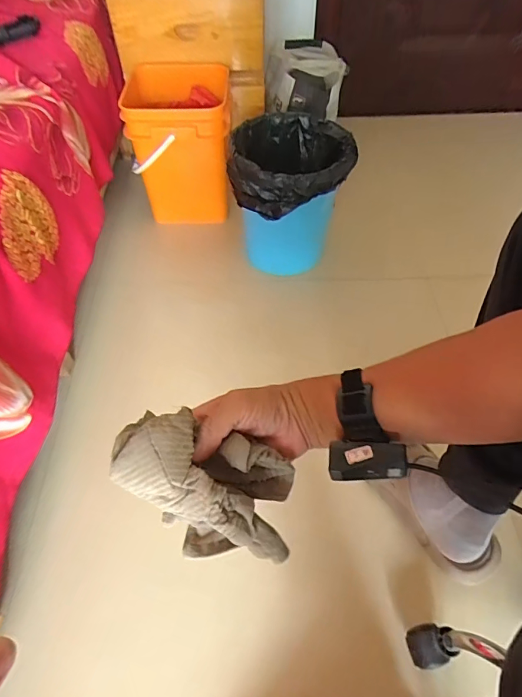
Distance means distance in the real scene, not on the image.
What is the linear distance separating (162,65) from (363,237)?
0.641m

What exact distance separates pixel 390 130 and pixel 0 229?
1.278m

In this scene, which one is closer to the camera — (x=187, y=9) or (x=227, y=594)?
(x=227, y=594)

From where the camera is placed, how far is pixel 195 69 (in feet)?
3.511

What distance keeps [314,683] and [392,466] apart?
404mm

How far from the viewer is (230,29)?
1.026 m

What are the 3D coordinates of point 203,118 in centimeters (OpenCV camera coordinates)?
(-12.3, -49.2, 93.2)

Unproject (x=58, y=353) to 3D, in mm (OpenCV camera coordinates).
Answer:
(-358, 9, 770)

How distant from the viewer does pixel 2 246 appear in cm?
60.8

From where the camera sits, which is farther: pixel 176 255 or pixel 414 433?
pixel 176 255

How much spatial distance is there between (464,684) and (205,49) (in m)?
1.322

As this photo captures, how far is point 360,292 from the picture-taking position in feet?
3.538

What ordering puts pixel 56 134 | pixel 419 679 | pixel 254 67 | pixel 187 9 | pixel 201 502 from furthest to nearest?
pixel 254 67, pixel 187 9, pixel 56 134, pixel 419 679, pixel 201 502

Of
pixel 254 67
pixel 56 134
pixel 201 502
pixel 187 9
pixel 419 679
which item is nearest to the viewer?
pixel 201 502

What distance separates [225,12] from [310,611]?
1.225m

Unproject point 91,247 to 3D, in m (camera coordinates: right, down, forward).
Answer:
(-0.353, -0.209, 0.906)

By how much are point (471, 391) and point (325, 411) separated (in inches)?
5.38

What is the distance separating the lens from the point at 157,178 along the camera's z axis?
3.439 ft

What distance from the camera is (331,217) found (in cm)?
101.9

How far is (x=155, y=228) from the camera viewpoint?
1.150 metres

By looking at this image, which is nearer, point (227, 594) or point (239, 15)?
point (227, 594)

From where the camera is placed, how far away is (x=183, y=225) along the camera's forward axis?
1.148 meters

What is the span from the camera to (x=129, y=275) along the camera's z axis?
1.127 m
